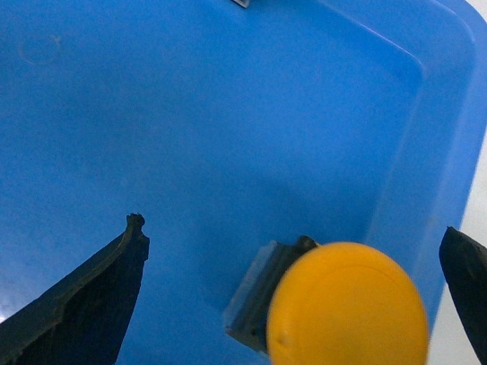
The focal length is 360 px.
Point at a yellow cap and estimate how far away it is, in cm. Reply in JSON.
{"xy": [346, 307], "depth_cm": 7.7}
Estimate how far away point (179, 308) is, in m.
0.137
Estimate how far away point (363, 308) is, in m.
0.077
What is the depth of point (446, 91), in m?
0.179
